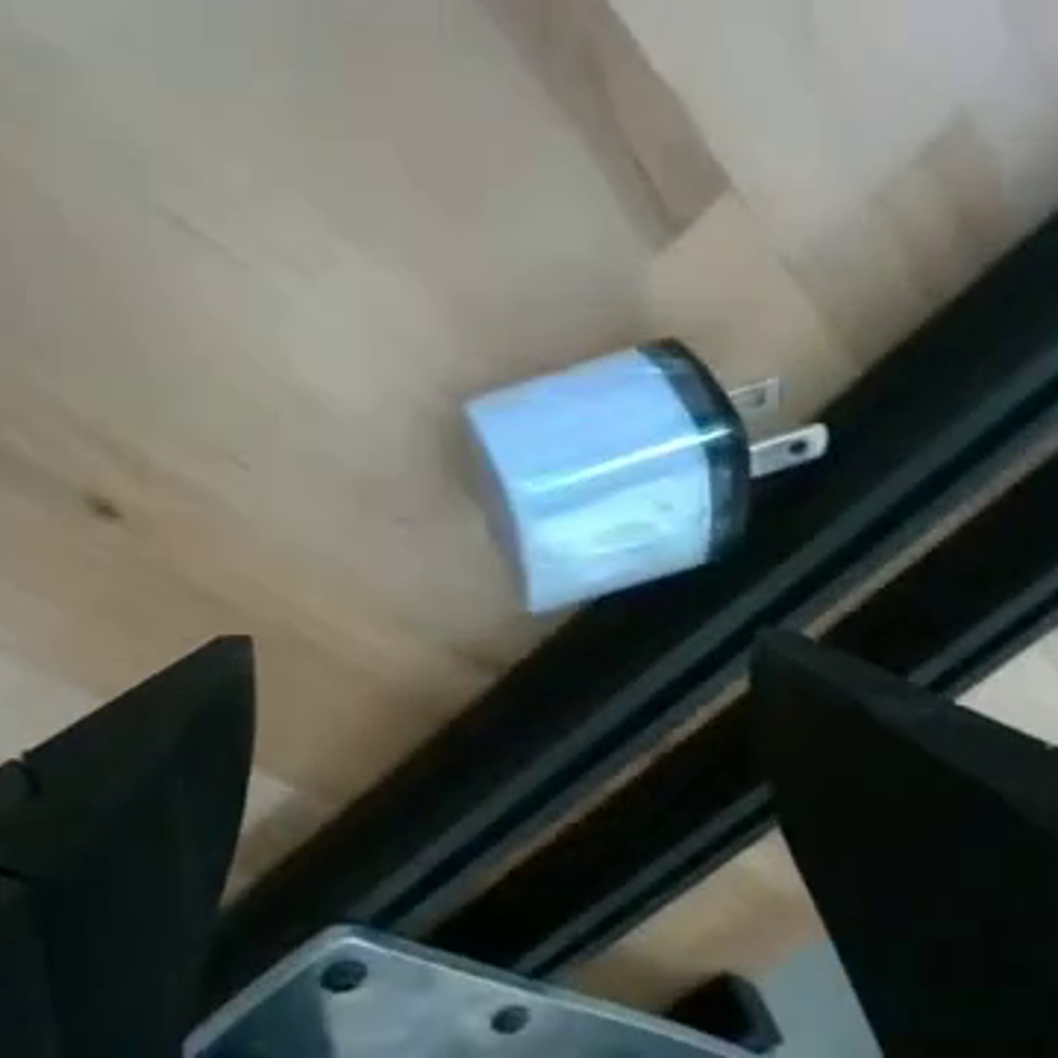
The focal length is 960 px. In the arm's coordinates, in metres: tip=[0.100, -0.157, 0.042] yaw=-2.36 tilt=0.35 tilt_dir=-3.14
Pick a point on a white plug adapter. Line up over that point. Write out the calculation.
White plug adapter: pixel (609, 480)
Going straight down, the gripper lands at: (393, 403)
Error right in the image ≈ 0.030 m
Error up in the image ≈ -0.004 m
Image right, in the arm's axes = (cos(yaw), sin(yaw)) = (cos(-2.36), sin(-2.36)) = (-0.710, -0.704)
Image up, in the arm's axes = (-sin(yaw), cos(yaw)) = (0.704, -0.710)
Move = error right * image right + error up * image up = 0.030 * (-0.710, -0.704) + (-0.004) * (0.704, -0.710) = (-0.024, -0.018) m
Target = tip + move = (0.100, -0.157) + (-0.024, -0.018) = (0.076, -0.175) m
Length of the move = sqrt((-0.024)^2 + (-0.018)^2) = 0.030 m
Lined up to begin with (within 0.02 m)? 0.030 >= 0.02, so no
